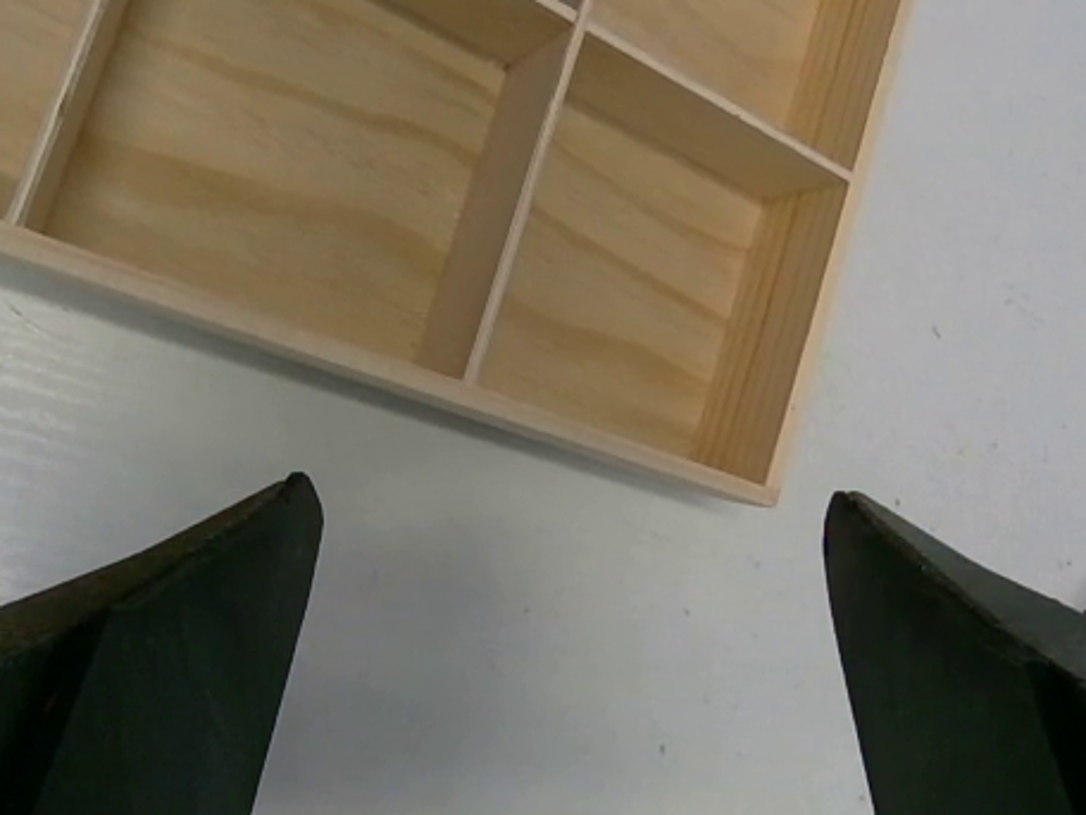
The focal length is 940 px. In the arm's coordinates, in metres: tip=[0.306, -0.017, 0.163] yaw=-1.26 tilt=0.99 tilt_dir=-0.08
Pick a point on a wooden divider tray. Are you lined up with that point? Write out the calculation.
Wooden divider tray: at (194, 67)
Where the gripper would land if lowered straight down: (339, 455)
Offset right in the image ~ -0.043 m
Offset up in the image ~ 0.107 m
Image right, in the arm's axes = (cos(yaw), sin(yaw)) = (cos(-1.26), sin(-1.26)) = (0.306, -0.952)
Image up, in the arm's axes = (-sin(yaw), cos(yaw)) = (0.952, 0.306)
Move = offset right * image right + offset up * image up = -0.043 * (0.306, -0.952) + 0.107 * (0.952, 0.306) = (0.089, 0.074) m
New position = tip + move = (0.306, -0.017) + (0.089, 0.074) = (0.395, 0.057) m
Length of the move = sqrt(0.089**2 + 0.074**2) = 0.116 m
Lined up (within 0.02 m)? 0.116 >= 0.02, so no
